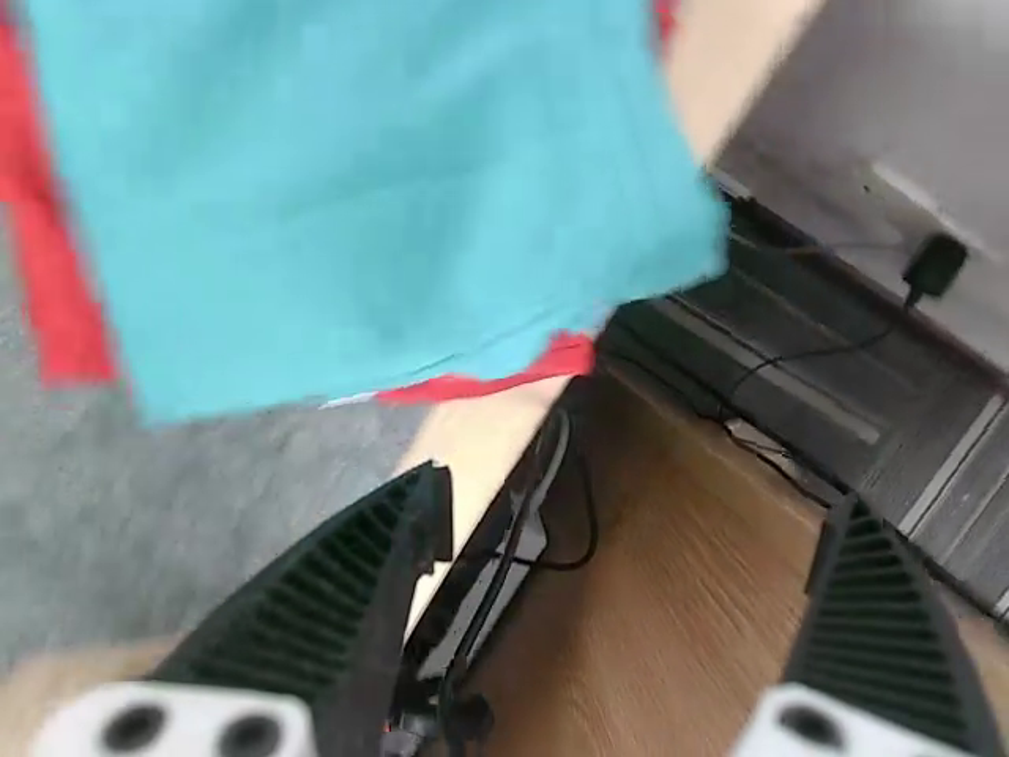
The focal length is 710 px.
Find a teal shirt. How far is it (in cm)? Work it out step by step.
Position in the image: (363, 191)
Edge pixels: (75, 213), (682, 135)
Size in pixels = √((682 − 75)² + (213 − 135)²) = 612 px
Real size ≈ 18.9 cm
Distance from the camera = focal length × real size / size in pixels = 710 × 18.9 / 612 = 21.9 cm
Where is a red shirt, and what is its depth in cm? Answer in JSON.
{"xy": [62, 300], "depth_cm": 21.6}
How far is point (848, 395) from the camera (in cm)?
127.1
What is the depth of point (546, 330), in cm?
24.3
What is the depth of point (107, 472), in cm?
25.1
